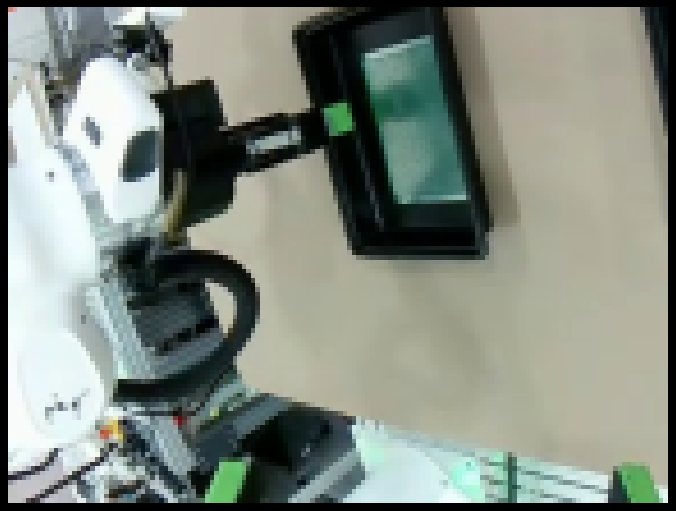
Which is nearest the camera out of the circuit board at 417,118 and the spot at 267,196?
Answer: the circuit board at 417,118
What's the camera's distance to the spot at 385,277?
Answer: 55.5 cm
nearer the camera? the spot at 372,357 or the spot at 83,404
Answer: the spot at 83,404
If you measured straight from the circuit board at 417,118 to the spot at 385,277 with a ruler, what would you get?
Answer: 15.2 cm
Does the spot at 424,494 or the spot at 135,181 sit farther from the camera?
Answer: the spot at 424,494
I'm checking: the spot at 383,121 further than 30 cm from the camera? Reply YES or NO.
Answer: YES
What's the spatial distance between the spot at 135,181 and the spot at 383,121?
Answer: 21.2 cm
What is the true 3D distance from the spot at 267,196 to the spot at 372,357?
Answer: 18.8 cm
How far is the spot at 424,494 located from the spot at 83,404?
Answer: 56.9 cm
